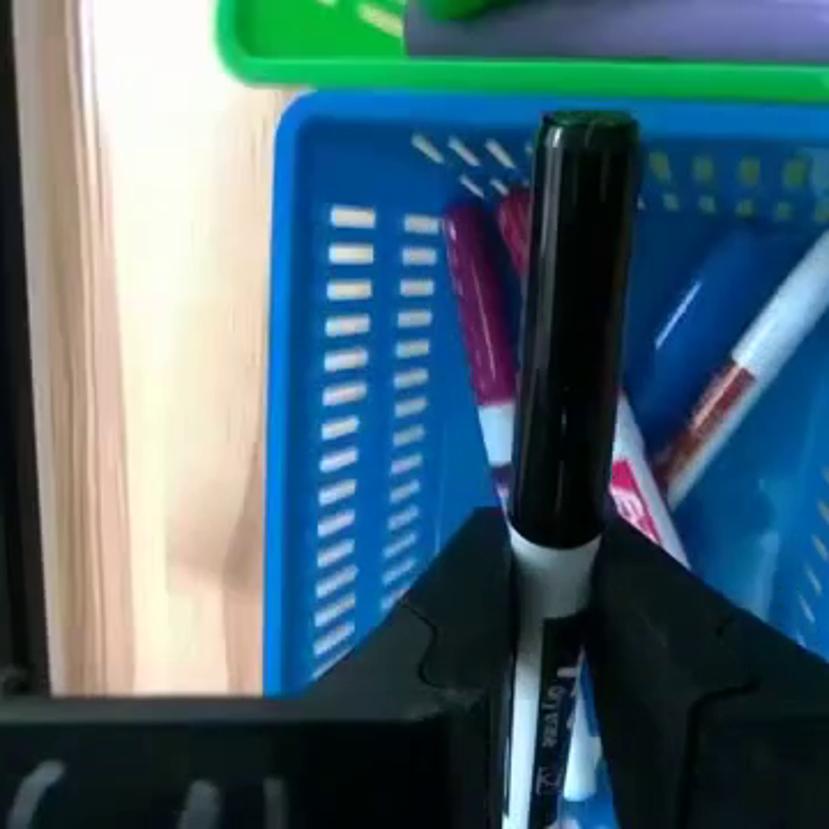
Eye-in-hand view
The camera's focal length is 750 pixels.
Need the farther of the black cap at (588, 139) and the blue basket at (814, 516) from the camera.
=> the blue basket
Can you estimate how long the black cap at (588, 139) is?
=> ~44 mm
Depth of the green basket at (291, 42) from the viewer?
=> ~132 mm
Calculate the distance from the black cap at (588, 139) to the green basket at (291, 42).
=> ~90 mm
